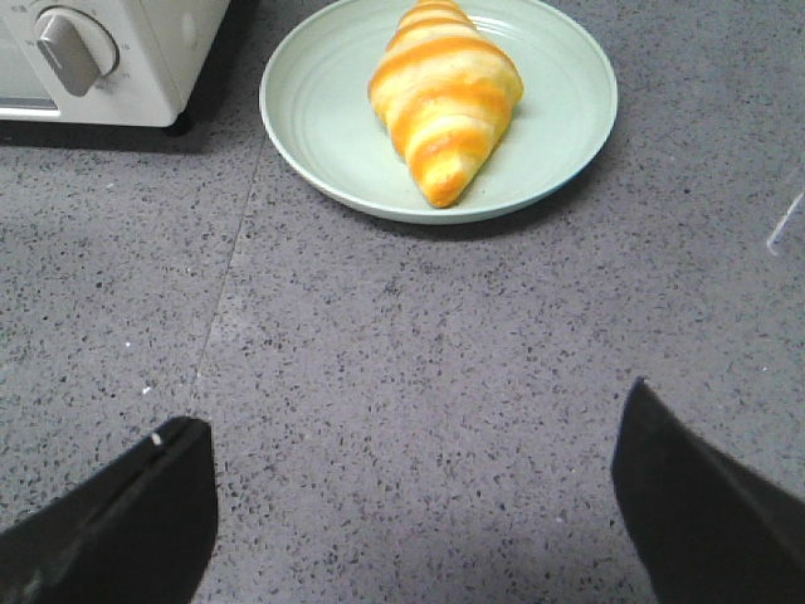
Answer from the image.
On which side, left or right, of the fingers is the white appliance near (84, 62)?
Easy: left.

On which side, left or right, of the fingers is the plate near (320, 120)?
Easy: left.

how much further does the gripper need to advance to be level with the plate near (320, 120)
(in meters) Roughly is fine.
0.28 m in the pointing direction.

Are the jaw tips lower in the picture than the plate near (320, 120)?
Yes.

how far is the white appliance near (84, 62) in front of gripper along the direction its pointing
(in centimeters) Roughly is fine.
21 cm forward.

